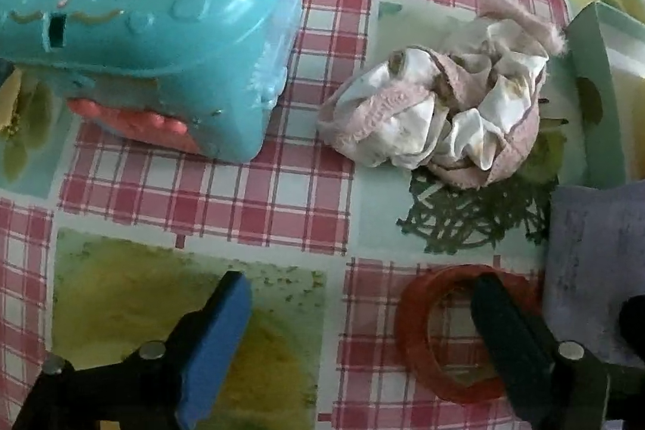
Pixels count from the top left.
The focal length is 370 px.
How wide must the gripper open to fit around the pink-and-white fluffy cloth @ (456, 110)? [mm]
About 59 millimetres
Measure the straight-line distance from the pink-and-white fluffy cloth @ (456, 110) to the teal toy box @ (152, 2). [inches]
About 4.3 inches
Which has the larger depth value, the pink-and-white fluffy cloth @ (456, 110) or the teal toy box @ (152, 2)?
The pink-and-white fluffy cloth
